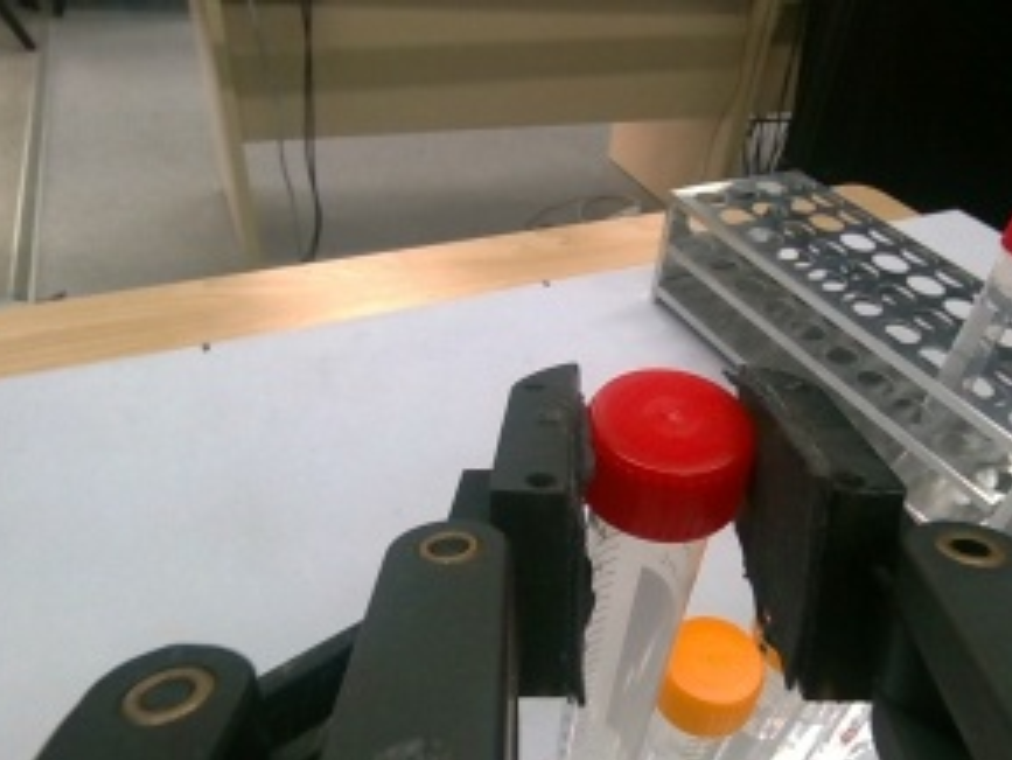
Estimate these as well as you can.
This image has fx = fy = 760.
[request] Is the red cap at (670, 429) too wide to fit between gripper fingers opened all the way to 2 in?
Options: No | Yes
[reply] No
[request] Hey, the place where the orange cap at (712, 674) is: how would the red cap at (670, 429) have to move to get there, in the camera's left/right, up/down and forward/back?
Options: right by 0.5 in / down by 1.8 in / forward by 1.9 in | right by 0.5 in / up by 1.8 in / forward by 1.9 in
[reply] right by 0.5 in / down by 1.8 in / forward by 1.9 in
